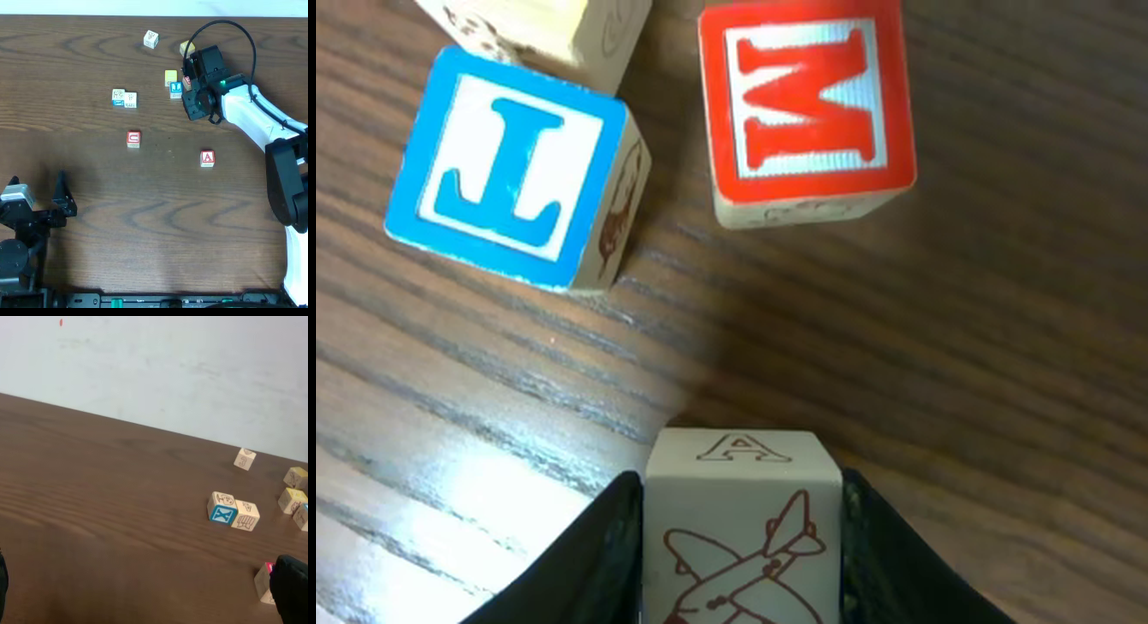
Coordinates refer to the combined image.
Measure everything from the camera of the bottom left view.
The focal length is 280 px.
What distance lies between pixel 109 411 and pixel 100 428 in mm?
65

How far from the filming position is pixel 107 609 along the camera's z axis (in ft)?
0.82

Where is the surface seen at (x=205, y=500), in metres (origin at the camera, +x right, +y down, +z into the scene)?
(0.079, 0.047, 0.432)

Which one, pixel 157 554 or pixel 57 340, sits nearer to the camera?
pixel 157 554

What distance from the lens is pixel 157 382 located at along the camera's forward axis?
0.56m

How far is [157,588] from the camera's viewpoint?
28.1cm

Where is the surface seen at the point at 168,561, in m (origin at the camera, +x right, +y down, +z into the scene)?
(0.015, 0.103, 0.313)

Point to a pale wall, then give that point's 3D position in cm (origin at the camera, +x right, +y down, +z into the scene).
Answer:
(207,367), at (10.3, -20.0, 54.8)

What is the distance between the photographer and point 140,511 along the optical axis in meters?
0.37

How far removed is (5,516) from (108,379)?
357 millimetres

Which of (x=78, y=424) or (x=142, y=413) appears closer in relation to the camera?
(x=78, y=424)

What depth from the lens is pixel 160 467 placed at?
481mm

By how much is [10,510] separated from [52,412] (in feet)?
0.99

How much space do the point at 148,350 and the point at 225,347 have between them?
14.5 centimetres

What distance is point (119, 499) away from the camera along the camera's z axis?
1.259ft

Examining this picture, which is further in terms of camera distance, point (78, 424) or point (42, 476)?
point (78, 424)

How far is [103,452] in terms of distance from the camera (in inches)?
18.85

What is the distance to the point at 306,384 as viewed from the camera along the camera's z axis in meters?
0.56
